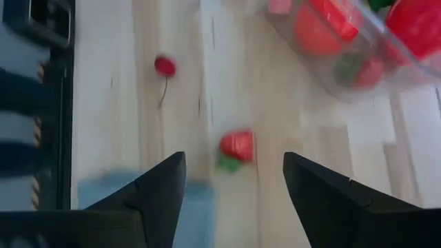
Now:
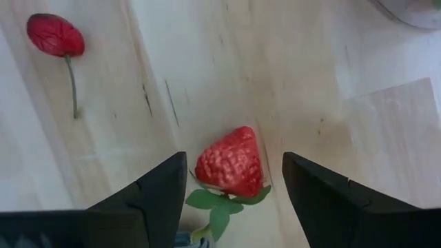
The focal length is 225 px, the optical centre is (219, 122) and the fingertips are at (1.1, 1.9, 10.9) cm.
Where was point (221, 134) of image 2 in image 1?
[233, 131]
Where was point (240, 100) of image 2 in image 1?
[246, 116]
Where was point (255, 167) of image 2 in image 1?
[249, 149]
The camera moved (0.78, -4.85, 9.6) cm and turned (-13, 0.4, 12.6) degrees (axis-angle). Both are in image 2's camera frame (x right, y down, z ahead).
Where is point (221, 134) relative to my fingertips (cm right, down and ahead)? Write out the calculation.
In image 1: (233, 131)
Lens distortion: small
Without the rotation = (233, 131) rotated by (13, -0.4, -12.6) degrees = (228, 77)
Disparity in y = 77 − 134 = -57 px
Pixels from centre = 77 − 122 = -45 px
Depth = (focal length × move down − pixels from centre × move ahead) ÷ disparity = (225 × (-4.85) − (-45) × 9.6) ÷ (-57) = (-1091.25 − (-432)) ÷ (-57) = -659.25 ÷ (-57) = 11.6 cm
Right of the camera = (x − centre x) × depth ÷ focal length = (221 − 219) × 11.6 ÷ 225 = 0.1 cm
Down from the camera = (y − centre y) × depth ÷ focal length = (134 − 122) × 11.6 ÷ 225 = 0.6 cm
From the fingertips = (right, down, depth) − fingertips = (0.1, 0.6, 11.6) − (1.1, 1.9, 10.9) = (-1.0, -1.3, 0.7) cm
Between the fingers? maybe
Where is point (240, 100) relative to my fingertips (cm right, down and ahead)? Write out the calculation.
In image 1: (246, 116)
Lens distortion: small
Without the rotation = (246, 116) rotated by (13, -0.4, -12.6) degrees = (238, 58)
Disparity in y = 58 − 100 = -42 px
Pixels from centre = 58 − 122 = -64 px
Depth = (focal length × move down − pixels from centre × move ahead) ÷ disparity = (225 × (-4.85) − (-64) × 9.6) ÷ (-42) = (-1091.25 − (-614.4)) ÷ (-42) = -476.85 ÷ (-42) = 11.4 cm
Right of the camera = (x − centre x) × depth ÷ focal length = (240 − 219) × 11.4 ÷ 225 = 1.1 cm
Down from the camera = (y − centre y) × depth ÷ focal length = (100 − 122) × 11.4 ÷ 225 = -1.1 cm
From the fingertips = (right, down, depth) − fingertips = (1.1, -1.1, 11.4) − (1.1, 1.9, 10.9) = (0.0, -3.0, 0.5) cm
Between the fingers? no
